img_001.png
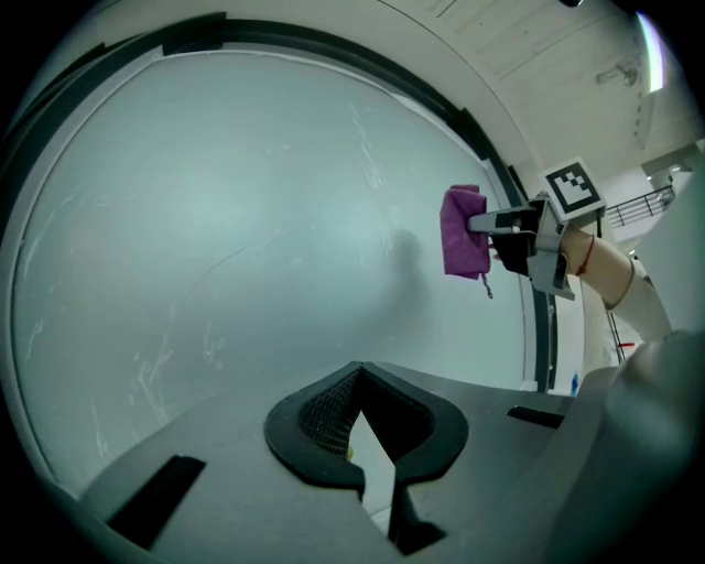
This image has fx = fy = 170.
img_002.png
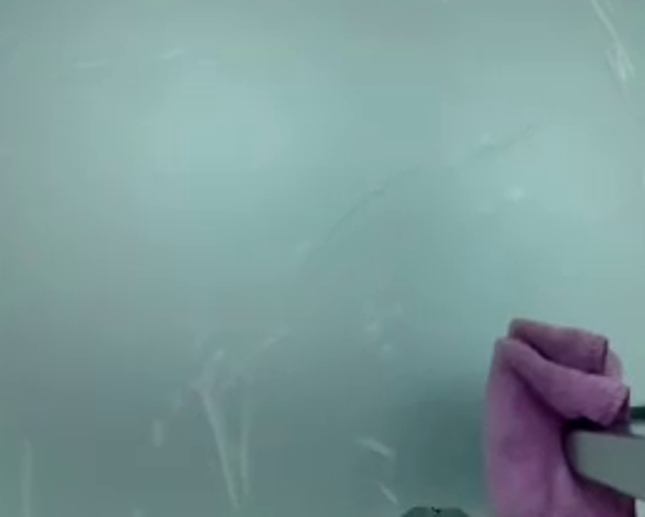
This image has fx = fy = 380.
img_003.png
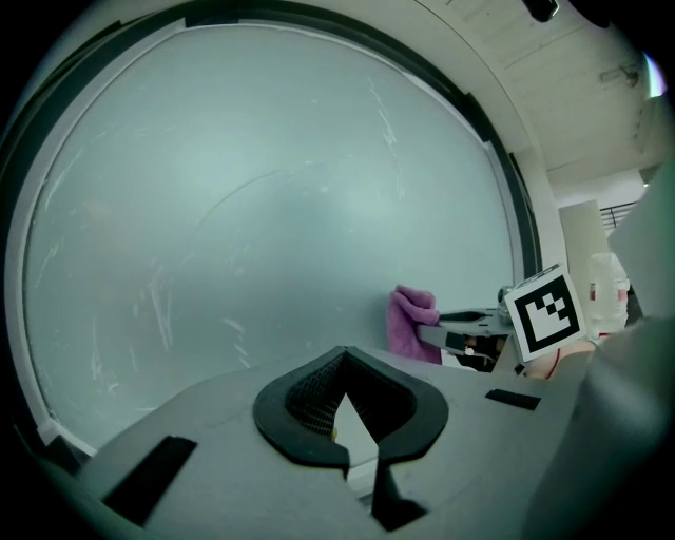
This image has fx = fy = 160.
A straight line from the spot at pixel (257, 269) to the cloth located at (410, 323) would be 20.5 cm long.
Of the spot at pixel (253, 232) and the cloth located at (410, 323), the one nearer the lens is the spot at pixel (253, 232).
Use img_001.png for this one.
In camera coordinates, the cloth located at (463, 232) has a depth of 22.6 cm.
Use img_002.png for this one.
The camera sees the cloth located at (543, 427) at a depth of 15.0 cm.
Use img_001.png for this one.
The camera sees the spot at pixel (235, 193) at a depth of 16.9 cm.
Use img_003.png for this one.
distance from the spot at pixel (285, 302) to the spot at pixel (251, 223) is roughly 9.7 cm
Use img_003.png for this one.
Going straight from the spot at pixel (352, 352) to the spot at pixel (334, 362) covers 1.3 cm.
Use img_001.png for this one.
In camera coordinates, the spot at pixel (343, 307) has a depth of 20.9 cm.
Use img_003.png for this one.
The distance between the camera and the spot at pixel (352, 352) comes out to 9.6 cm.
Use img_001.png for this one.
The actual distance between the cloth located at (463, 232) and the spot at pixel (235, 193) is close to 32.6 cm.
